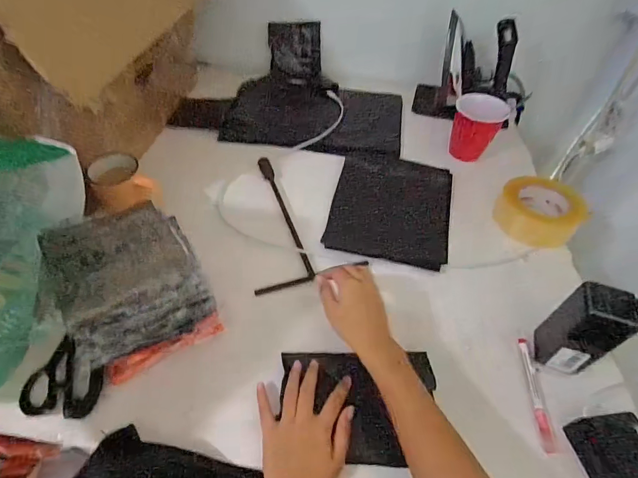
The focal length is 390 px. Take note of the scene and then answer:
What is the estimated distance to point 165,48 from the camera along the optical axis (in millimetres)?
734

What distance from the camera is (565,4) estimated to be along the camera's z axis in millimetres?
939

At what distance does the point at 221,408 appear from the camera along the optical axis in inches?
18.29

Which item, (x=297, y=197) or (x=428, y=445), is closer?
(x=428, y=445)

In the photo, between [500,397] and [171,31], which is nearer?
[500,397]

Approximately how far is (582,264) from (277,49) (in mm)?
924

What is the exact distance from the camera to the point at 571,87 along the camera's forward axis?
3.194 ft

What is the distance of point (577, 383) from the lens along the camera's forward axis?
506 millimetres

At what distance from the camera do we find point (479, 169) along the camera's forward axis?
2.521 ft

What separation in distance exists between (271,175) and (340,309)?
1.187 feet

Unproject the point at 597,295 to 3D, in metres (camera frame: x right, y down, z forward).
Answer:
(0.300, 0.061, 0.437)

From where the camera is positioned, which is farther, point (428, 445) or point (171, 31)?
point (171, 31)

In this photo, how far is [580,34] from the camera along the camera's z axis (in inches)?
36.48

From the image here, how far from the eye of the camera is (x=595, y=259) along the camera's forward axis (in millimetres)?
949

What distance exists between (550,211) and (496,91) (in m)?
0.35

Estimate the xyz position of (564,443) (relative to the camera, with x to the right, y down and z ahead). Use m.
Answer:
(0.276, 0.232, 0.455)

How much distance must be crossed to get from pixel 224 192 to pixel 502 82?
2.163 feet

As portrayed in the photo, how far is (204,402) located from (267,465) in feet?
0.38

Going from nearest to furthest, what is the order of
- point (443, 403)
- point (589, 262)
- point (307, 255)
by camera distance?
point (443, 403) → point (307, 255) → point (589, 262)

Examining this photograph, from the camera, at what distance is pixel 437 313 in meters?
0.57

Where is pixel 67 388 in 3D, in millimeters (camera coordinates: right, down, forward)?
(-304, 180, 447)

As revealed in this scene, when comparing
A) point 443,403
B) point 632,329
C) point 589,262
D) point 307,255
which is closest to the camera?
point 632,329

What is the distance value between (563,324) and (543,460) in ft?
0.51
